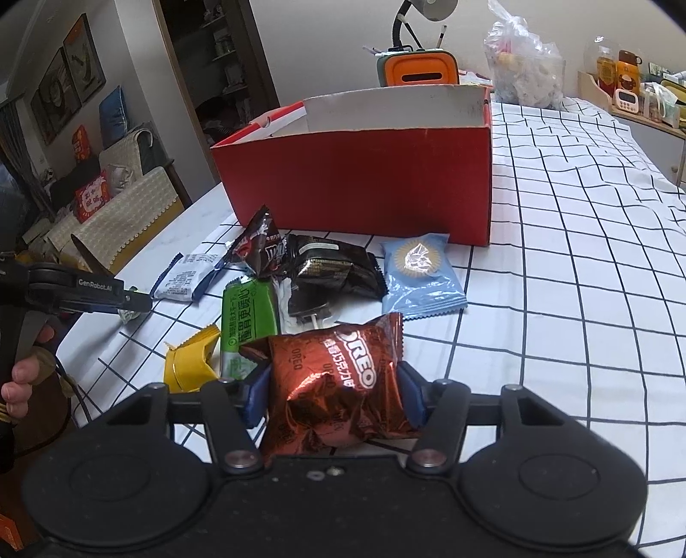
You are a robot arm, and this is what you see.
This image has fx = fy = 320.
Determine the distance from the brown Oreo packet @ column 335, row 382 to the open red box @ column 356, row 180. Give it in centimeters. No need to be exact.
roughly 19 centimeters
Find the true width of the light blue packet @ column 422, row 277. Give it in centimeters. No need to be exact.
The light blue packet @ column 422, row 277: about 5 centimeters.
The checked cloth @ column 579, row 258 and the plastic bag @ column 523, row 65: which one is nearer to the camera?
Should be the checked cloth.
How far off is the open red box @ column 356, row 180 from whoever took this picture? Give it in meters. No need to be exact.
That's 0.26 meters.
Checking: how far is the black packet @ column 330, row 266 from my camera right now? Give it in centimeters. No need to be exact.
22 centimeters.
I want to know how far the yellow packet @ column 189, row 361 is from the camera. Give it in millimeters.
Depth: 193 millimeters.
